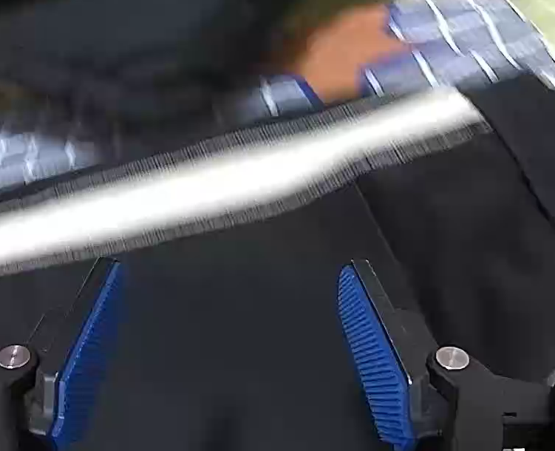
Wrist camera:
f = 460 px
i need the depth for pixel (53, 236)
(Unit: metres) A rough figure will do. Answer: 0.28
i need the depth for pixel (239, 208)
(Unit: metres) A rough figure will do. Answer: 0.27
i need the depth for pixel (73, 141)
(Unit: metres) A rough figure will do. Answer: 0.36
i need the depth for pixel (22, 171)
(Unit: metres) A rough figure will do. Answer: 0.35
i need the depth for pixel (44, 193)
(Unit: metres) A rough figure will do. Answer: 0.30
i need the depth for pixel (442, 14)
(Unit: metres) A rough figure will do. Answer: 0.36
